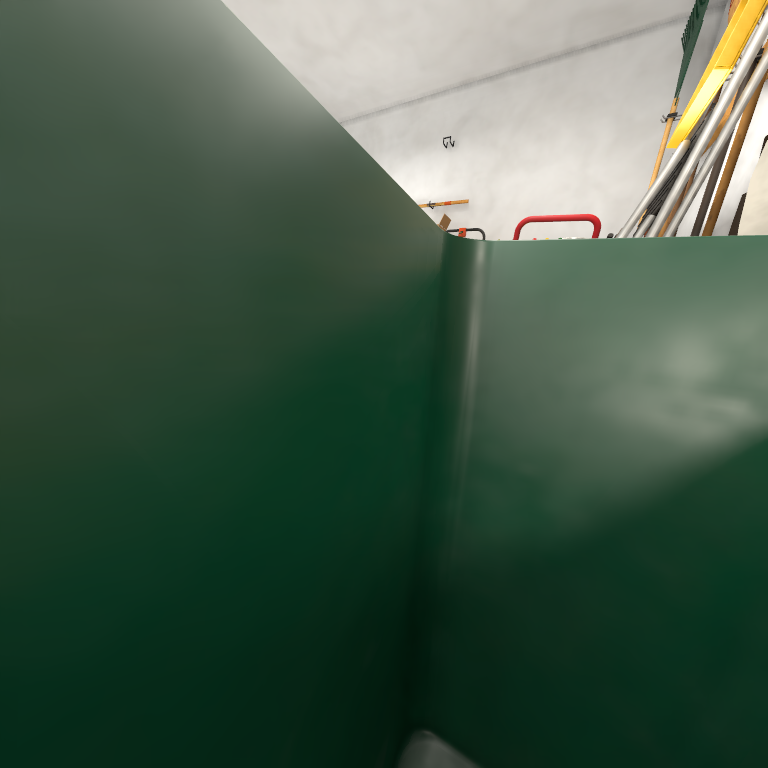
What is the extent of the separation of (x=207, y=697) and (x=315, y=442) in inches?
2.77

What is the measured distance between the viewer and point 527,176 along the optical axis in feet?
8.648

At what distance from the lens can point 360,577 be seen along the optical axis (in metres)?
0.149

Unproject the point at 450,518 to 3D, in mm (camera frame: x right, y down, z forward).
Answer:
(59, 118, 251)

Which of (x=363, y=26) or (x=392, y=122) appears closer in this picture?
(x=363, y=26)

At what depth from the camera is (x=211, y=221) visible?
0.060 m

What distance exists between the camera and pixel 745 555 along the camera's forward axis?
0.171 metres

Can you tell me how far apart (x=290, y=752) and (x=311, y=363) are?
0.154 metres

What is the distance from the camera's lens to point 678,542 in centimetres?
18.4

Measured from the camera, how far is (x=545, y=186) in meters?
2.580

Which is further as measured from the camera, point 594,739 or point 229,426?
point 594,739

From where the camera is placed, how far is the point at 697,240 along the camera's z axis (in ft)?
0.538

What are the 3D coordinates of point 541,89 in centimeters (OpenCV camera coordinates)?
(137.0, -256.2, 248.0)

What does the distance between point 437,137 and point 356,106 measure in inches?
41.63

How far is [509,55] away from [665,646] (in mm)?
3822

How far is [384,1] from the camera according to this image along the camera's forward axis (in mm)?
2094

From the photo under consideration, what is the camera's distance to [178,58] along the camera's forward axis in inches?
2.03

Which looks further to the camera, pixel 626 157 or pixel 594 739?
pixel 626 157

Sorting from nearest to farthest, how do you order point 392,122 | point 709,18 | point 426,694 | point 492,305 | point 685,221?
point 492,305 → point 426,694 → point 685,221 → point 709,18 → point 392,122

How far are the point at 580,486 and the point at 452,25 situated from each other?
3.526 meters

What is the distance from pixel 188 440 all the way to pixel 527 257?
0.226m

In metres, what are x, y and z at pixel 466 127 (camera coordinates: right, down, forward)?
(0.817, -2.540, 2.823)

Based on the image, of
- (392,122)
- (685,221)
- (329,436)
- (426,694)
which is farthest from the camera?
(392,122)
